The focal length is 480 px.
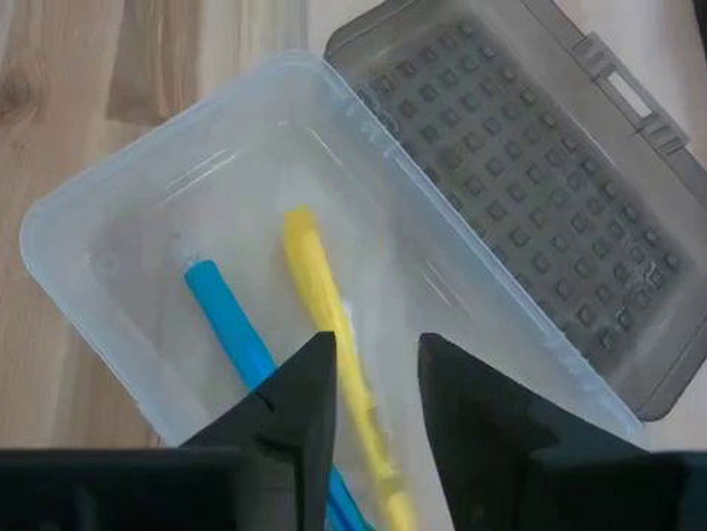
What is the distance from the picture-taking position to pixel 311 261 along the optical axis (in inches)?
7.78

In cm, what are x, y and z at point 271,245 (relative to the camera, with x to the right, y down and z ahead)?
(-3.5, -0.8, 20.1)

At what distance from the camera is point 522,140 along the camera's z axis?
0.256 m

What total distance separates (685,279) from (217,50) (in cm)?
26.8

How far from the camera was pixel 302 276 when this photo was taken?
0.196 metres

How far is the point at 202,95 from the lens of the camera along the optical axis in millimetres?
218

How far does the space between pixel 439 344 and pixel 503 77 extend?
8.24 inches

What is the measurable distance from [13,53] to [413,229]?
7.36 inches

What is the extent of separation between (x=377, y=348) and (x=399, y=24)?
0.152 m

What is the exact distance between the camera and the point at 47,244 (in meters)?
0.155

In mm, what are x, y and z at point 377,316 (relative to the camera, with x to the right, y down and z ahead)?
(10, 22, 208)

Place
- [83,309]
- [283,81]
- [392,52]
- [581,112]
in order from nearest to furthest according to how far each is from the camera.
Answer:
[83,309], [283,81], [392,52], [581,112]

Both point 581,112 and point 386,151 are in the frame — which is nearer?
point 386,151

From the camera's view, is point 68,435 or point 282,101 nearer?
point 68,435

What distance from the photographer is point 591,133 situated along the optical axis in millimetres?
264

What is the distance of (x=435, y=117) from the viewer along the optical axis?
24.4cm

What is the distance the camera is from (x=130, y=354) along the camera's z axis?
0.580ft

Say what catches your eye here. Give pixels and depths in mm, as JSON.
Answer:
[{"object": "blue pen", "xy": [234, 332], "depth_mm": 177}, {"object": "yellow pen", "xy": [318, 282], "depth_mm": 196}]
